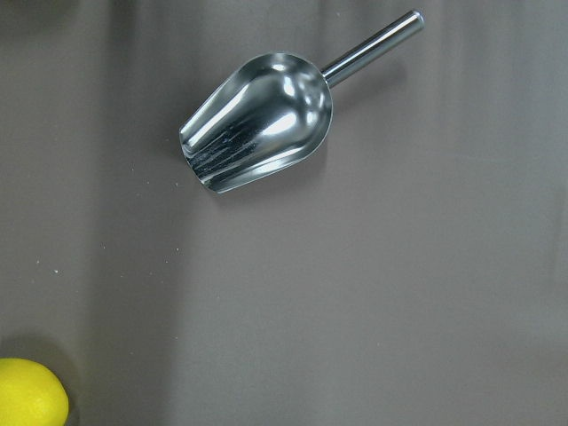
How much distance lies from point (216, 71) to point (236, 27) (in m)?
0.046

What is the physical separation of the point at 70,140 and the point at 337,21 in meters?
0.278

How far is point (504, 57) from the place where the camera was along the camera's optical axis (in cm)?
39.8

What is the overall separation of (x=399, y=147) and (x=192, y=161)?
0.654 ft

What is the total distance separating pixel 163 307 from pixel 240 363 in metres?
0.093

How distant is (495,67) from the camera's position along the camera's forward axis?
39.8cm

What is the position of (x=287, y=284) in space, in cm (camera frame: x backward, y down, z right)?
(-40.1, 7.1, 0.3)

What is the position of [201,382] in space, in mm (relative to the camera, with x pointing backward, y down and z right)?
(-403, 168, -83)

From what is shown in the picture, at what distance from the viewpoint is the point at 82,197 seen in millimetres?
392

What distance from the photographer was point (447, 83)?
39.7 cm

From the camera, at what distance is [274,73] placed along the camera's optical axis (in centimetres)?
35.9

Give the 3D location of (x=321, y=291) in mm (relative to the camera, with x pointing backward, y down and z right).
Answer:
(-402, 78, 36)

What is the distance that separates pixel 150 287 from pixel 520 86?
41.0 cm

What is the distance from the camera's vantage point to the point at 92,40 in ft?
1.267

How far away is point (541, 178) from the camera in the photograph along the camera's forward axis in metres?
0.404

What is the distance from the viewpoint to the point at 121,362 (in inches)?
15.74

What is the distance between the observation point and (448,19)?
39.5 cm

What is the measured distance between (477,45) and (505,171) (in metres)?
0.126
